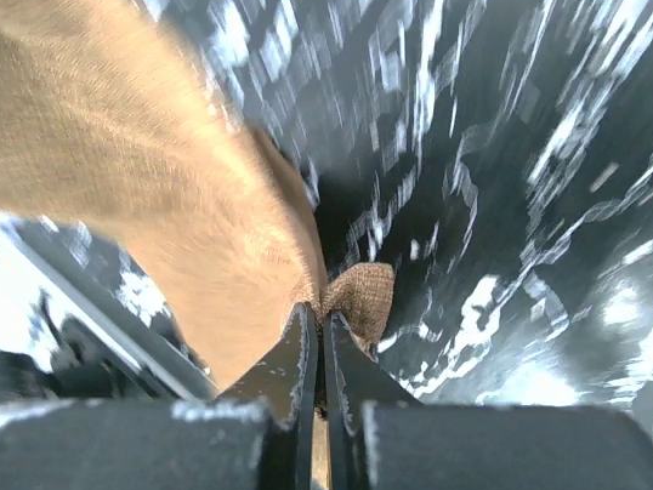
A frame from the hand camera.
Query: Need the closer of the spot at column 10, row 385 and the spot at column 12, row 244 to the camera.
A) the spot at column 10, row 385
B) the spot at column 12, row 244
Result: A)
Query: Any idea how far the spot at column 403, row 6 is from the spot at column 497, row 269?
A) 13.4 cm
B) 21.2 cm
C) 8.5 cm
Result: B)
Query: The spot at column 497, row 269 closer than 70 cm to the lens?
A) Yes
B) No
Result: A)
